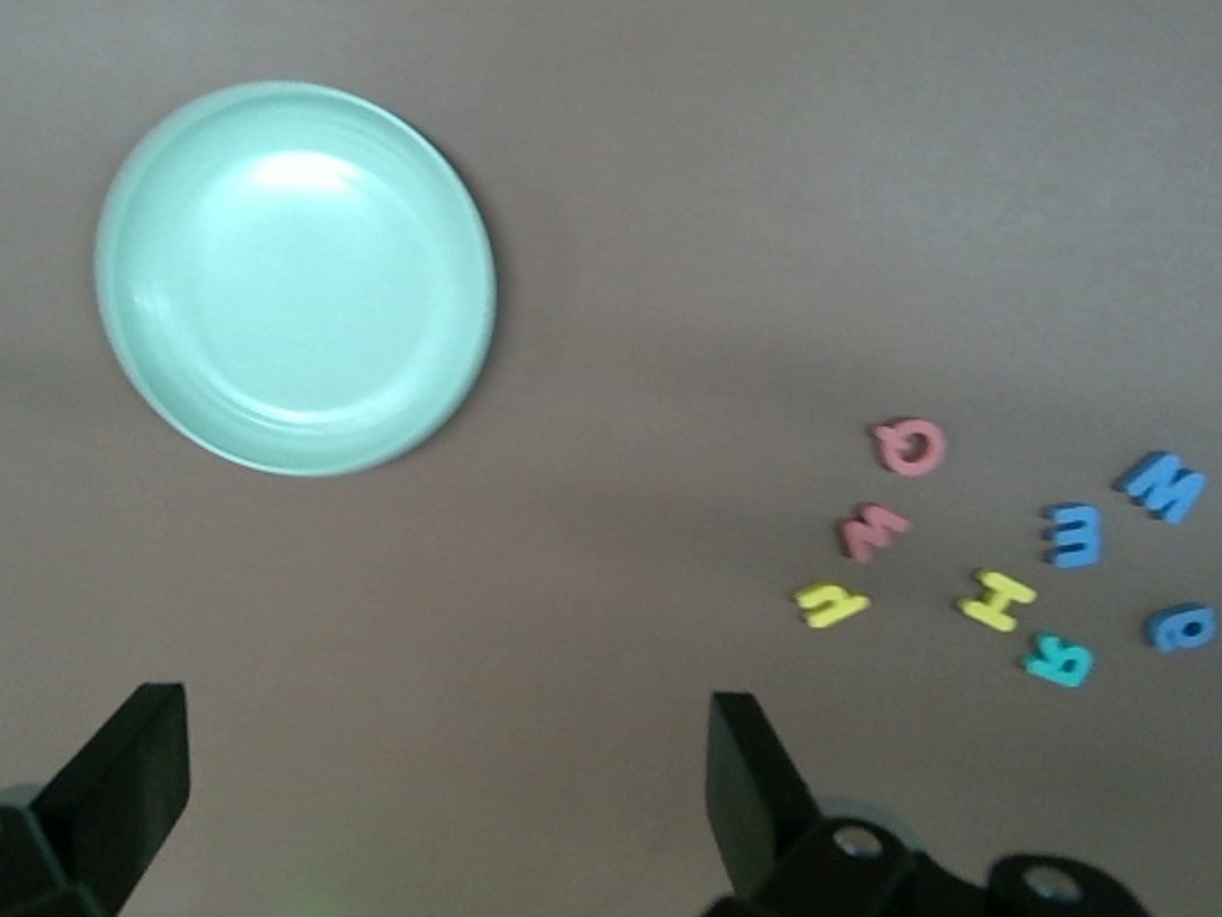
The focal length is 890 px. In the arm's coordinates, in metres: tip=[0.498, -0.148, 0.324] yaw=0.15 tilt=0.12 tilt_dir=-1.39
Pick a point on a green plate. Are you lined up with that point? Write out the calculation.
Green plate: at (295, 263)
Going straight down, the gripper lands at: (485, 391)
Offset right in the picture: about -0.099 m
Offset up in the picture: about 0.072 m
Picture right, in the arm's axes = (cos(yaw), sin(yaw)) = (cos(0.15), sin(0.15)) = (0.989, 0.149)
Picture up, in the arm's axes = (-sin(yaw), cos(yaw)) = (-0.149, 0.989)
Move = offset right * picture right + offset up * picture up = -0.099 * (0.989, 0.149) + 0.072 * (-0.149, 0.989) = (-0.109, 0.056) m
Target = tip + move = (0.498, -0.148) + (-0.109, 0.056) = (0.389, -0.092) m
Distance to move = sqrt((-0.109)^2 + 0.056^2) = 0.123 m
Lined up (within 0.02 m)? 0.123 >= 0.02, so no
